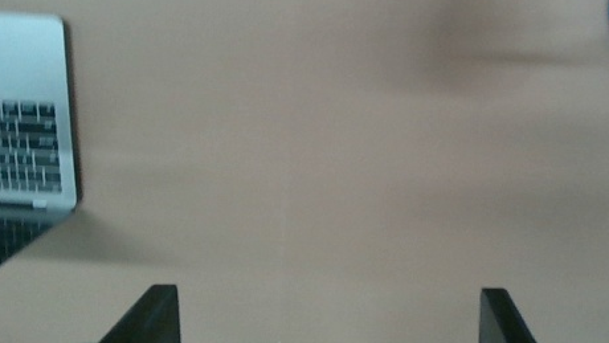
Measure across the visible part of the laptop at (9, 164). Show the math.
Physical span ≈ 24.2 cm
Opposite edges: (9, 13), (9, 256)
Span in the image = 256 - 13 = 243 px
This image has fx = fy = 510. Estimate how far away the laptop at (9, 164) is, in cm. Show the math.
Depth = focal length · physical span / span in the image = 510 · 24.2 / 243 = 50.8 cm
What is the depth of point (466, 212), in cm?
58.6
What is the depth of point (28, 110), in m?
0.54
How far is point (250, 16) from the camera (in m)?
0.53
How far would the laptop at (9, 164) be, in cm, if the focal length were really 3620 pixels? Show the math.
Depth = focal length · physical span / span in the image = 3620 · 24.2 / 243 = 360.5 cm
